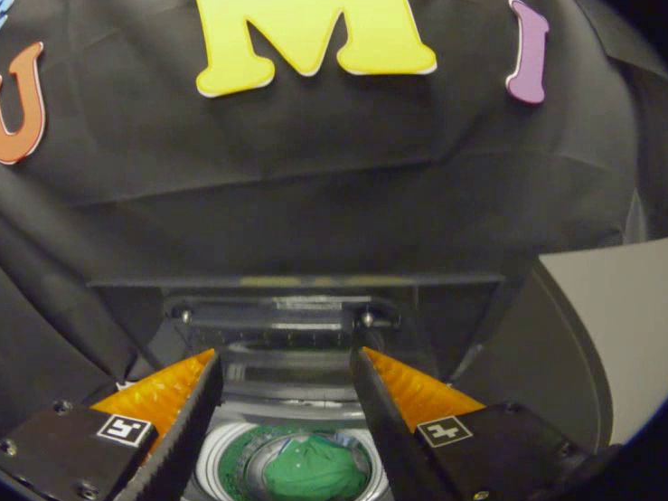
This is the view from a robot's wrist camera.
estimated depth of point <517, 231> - 61.4 cm
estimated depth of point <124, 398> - 7.7 cm
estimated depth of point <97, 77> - 26.4 cm
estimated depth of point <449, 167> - 48.2 cm
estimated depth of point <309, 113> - 38.8 cm
